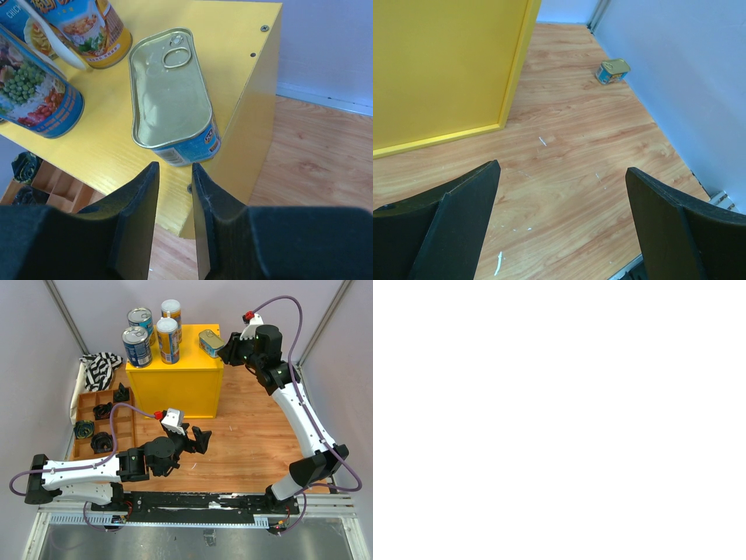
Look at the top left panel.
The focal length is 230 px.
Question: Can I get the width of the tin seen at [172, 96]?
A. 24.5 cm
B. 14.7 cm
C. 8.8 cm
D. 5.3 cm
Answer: D

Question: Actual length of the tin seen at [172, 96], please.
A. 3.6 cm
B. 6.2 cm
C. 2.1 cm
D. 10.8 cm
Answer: D

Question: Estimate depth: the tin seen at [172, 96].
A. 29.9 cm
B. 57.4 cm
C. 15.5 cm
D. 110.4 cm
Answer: C

